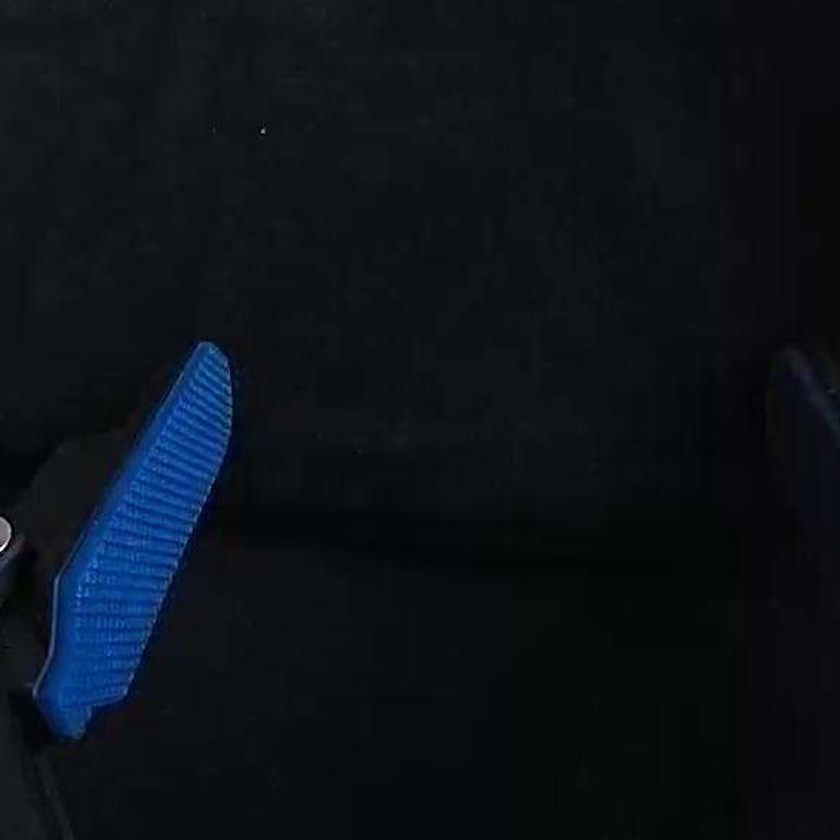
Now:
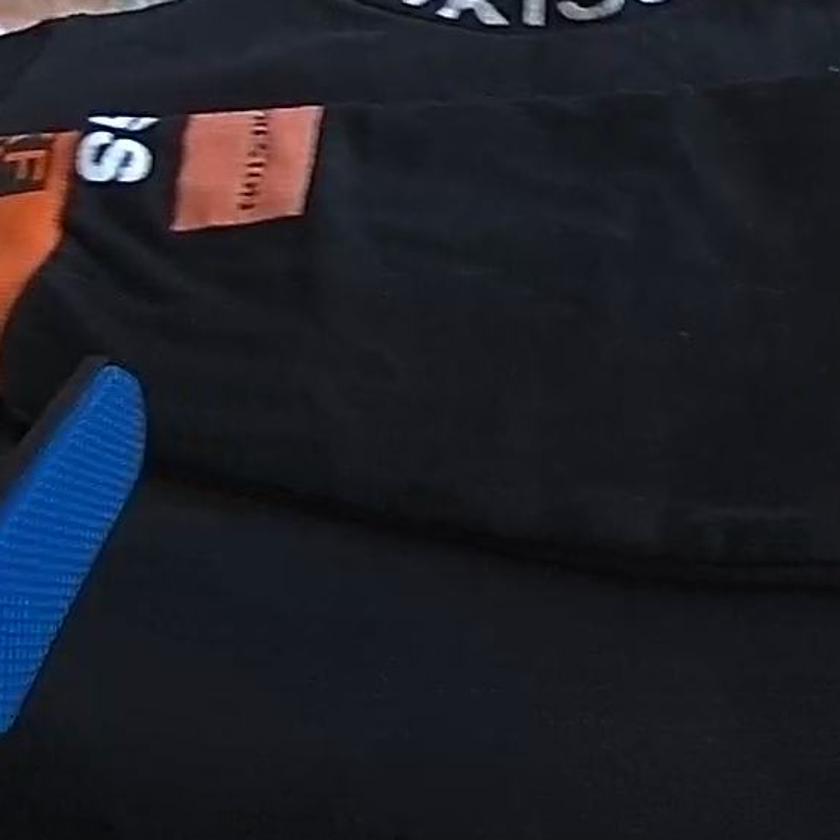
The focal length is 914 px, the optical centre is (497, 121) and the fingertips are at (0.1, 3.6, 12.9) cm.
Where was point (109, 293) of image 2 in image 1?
out of view
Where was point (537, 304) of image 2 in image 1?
[74, 106]
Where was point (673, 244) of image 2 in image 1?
out of view
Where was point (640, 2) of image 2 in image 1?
out of view
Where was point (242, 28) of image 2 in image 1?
out of view
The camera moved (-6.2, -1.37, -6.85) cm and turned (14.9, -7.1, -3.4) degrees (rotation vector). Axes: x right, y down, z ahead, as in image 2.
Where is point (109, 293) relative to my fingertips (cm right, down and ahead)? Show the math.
Same point in image 1: out of view, so can't triangulate
Estimated depth ≈ 22.6 cm
Right of the camera ≈ -10.4 cm
Down from the camera ≈ 4.6 cm
From the fingertips = (right, down, depth) − fingertips = (-10.4, 4.6, 22.6) − (0.1, 3.6, 12.9) = (-10.5, 1.0, 9.7) cm
Is that point where the fingertips would close? no
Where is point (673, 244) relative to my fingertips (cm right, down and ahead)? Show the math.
Same point in image 1: out of view, so can't triangulate
Estimated depth ≈ 22.5 cm
Right of the camera = (x − centre x) × depth / focal length = (673 − 497) × 22.5 / 914 = 4.3 cm
Down from the camera = (y − centre y) × depth / focal length = (244 − 121) × 22.5 / 914 = 3.0 cm
From the fingertips = (right, down, depth) − fingertips = (4.3, 3.0, 22.5) − (0.1, 3.6, 12.9) = (4.2, -0.6, 9.6) cm
Is that point where the fingertips would close? no
